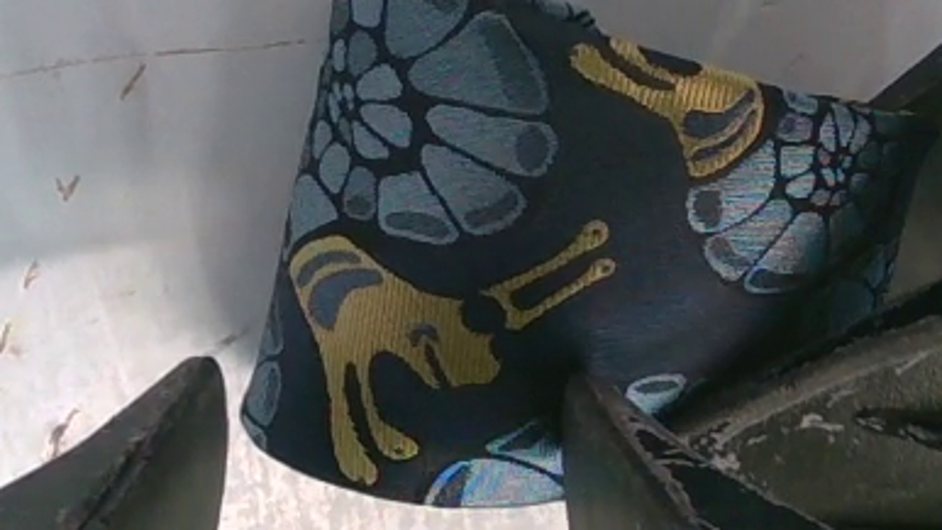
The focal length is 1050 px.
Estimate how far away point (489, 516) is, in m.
0.215
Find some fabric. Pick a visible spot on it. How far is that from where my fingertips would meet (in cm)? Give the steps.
Where the fingertips would meet: at (383, 394), depth ≈ 14.9 cm
Fabric: at (584, 206), depth ≈ 13.4 cm
Ahead = object depth − fingertip depth = 13.4 − 14.9 = -1.5 cm
Right of the fingertips ≈ 2.6 cm
Down from the fingertips ≈ -2.6 cm
Distance = √(ahead² + right² + down²) = √((-1.5)² + 2.6² + (-2.6)²) = 4.0 cm
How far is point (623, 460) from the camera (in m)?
0.108
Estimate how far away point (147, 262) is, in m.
0.173
